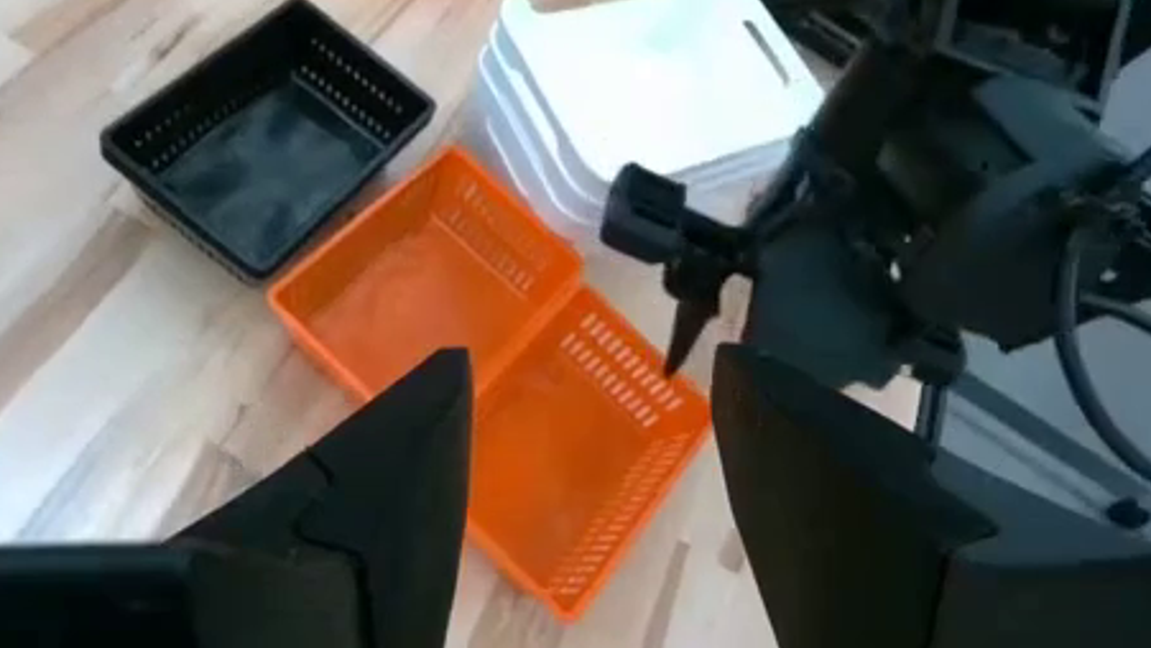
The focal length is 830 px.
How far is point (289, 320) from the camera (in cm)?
43.6
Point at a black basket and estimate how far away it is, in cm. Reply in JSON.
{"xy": [256, 144], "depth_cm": 52.2}
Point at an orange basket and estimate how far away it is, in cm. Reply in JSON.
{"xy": [447, 271], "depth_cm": 53.2}
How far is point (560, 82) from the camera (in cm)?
47.4
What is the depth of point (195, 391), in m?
0.446
